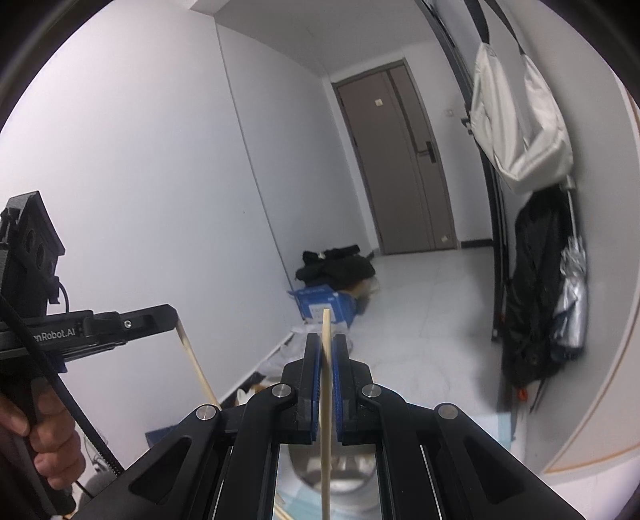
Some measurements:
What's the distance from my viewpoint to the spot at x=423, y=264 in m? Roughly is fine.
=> around 2.1 m
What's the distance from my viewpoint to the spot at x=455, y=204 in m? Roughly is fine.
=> around 2.0 m
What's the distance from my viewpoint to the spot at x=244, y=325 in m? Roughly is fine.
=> around 1.2 m
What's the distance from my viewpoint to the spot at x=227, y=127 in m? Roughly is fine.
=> around 1.1 m
